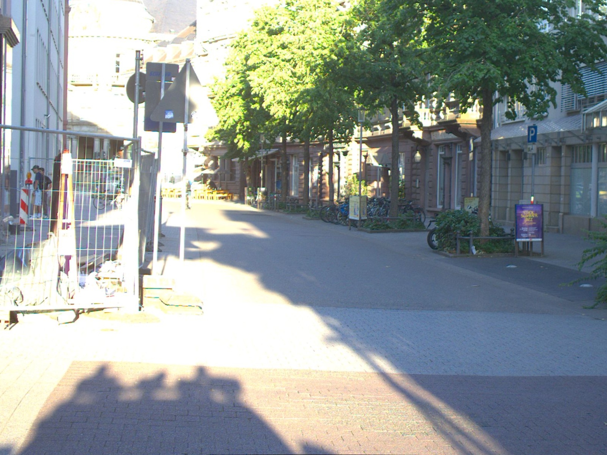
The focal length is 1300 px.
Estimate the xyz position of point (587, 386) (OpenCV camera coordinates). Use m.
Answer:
(2.37, 1.32, 10.86)

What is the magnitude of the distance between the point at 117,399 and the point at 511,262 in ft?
69.3

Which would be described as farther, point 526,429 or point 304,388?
point 304,388

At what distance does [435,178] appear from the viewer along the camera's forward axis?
63.7 m

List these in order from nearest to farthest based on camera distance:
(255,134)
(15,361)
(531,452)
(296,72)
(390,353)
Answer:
(531,452), (15,361), (390,353), (296,72), (255,134)

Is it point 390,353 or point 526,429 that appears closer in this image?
point 526,429

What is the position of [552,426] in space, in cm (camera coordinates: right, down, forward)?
(169, 134, 884)

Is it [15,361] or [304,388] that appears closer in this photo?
[304,388]

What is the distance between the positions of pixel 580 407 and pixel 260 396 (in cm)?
236

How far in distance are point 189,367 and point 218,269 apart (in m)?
12.4

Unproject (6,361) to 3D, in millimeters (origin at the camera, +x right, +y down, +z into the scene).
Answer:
(-2462, 1109, 10779)

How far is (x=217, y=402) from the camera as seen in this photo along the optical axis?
9215 millimetres

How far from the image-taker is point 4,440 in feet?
26.0

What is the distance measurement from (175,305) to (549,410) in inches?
268

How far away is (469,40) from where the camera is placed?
30661mm

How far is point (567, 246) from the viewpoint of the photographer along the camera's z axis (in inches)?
1385

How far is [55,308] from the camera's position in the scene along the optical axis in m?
13.6

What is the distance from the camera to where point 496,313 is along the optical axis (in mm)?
17576

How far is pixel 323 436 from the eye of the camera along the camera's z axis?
27.4ft

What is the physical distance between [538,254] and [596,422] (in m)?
22.9

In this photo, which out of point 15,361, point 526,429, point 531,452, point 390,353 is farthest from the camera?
point 390,353

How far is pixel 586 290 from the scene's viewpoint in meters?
22.0

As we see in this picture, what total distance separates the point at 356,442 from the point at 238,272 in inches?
585
